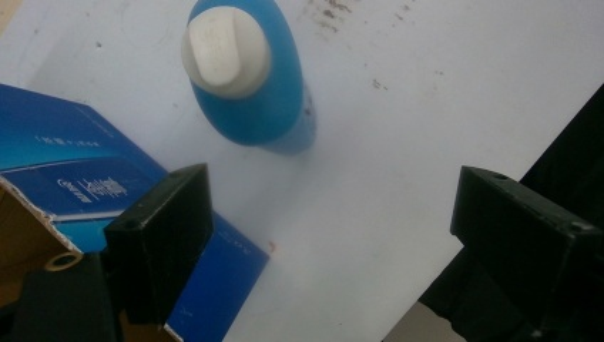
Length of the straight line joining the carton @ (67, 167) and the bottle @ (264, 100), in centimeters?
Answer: 15.5
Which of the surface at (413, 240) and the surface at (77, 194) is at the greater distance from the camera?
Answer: surface at (413, 240)
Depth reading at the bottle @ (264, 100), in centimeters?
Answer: 12.7
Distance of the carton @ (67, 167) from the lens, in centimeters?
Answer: 19.8
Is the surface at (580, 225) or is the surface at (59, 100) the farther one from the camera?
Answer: surface at (59, 100)
